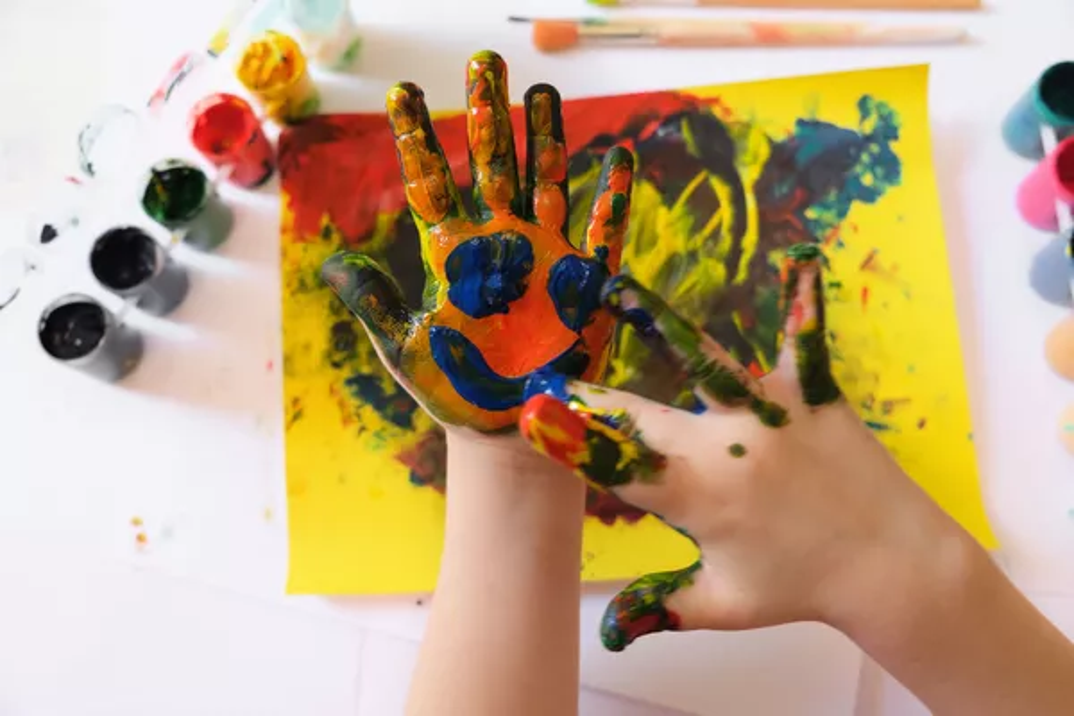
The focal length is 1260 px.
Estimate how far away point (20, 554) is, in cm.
47.4
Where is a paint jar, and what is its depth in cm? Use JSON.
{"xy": [88, 337], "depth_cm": 48.2}
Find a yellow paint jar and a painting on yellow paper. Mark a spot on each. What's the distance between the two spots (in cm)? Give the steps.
Yellow paint jar: at (278, 77), depth: about 48.8 cm
Painting on yellow paper: at (677, 249), depth: about 47.6 cm
Gap across the image: about 16.8 cm
Depth gap = 48.8 - 47.6 = 1.2 cm
Straight-line distance = sqrt(gap across the image^2 + depth gap^2) = sqrt(16.8^2 + 1.2^2) = 16.8 cm
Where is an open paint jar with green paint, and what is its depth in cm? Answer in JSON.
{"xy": [187, 203], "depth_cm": 49.1}
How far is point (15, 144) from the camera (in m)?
0.522
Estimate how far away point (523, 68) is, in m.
0.506
